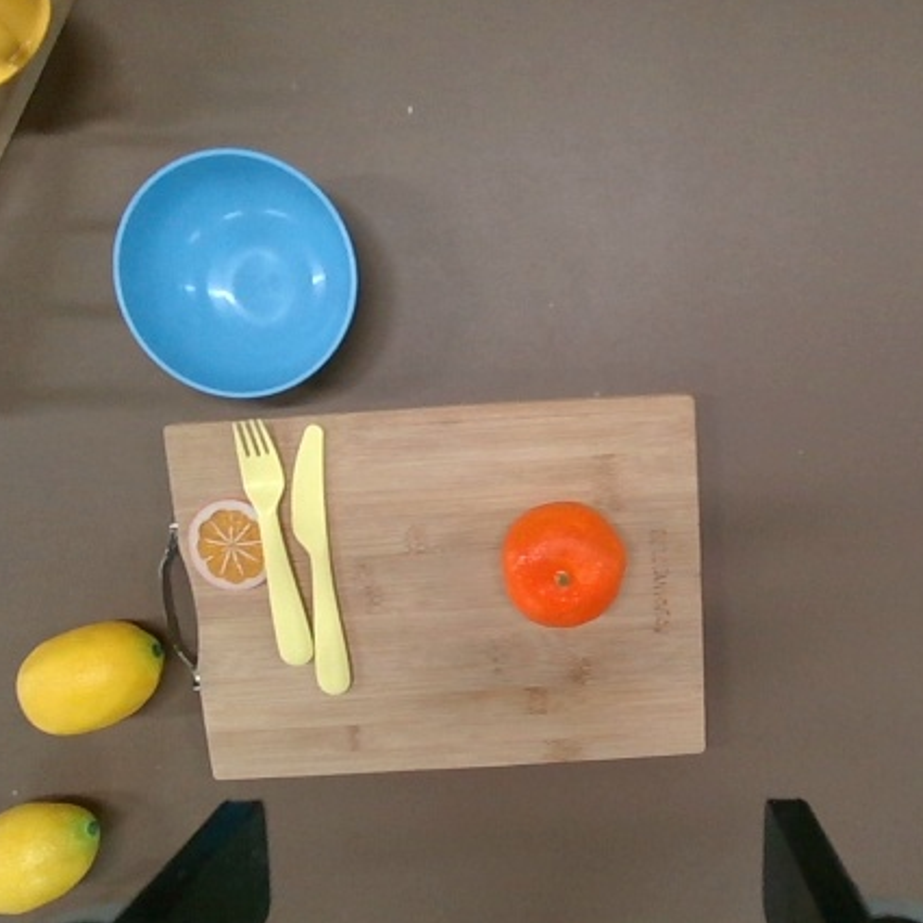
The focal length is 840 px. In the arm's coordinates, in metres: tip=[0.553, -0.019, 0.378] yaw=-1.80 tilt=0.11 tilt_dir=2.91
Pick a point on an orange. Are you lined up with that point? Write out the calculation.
Orange: at (561, 550)
Spot straight below the gripper: (555, 484)
Gap right in the image ≈ 0.004 m
Gap up in the image ≈ -0.028 m
Image right, in the arm's axes = (cos(yaw), sin(yaw)) = (cos(-1.80), sin(-1.80)) = (-0.227, -0.974)
Image up, in the arm's axes = (-sin(yaw), cos(yaw)) = (0.974, -0.227)
Move = gap right × image right + gap up × image up = 0.004 × (-0.227, -0.974) + (-0.028) × (0.974, -0.227) = (-0.028, 0.002) m
Target = tip + move = (0.553, -0.019) + (-0.028, 0.002) = (0.525, -0.017) m
Length of the move = √((-0.028)² + 0.002²) = 0.028 m
Lined up (within 0.02 m)? 0.028 ≥ 0.02, so no
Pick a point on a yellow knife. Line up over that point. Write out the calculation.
Yellow knife: at (307, 496)
Spot straight below the gripper: (555, 484)
Gap right in the image ≈ -0.153 m
Gap up in the image ≈ -0.004 m
Image right, in the arm's axes = (cos(yaw), sin(yaw)) = (cos(-1.80), sin(-1.80)) = (-0.227, -0.974)
Image up, in the arm's axes = (-sin(yaw), cos(yaw)) = (0.974, -0.227)
Move = gap right × image right + gap up × image up = -0.153 × (-0.227, -0.974) + (-0.004) × (0.974, -0.227) = (0.031, 0.150) m
Target = tip + move = (0.553, -0.019) + (0.031, 0.150) = (0.584, 0.131) m
Length of the move = √(0.031² + 0.150²) = 0.153 m
Lined up before moving (within 0.02 m)? 0.153 ≥ 0.02, so no
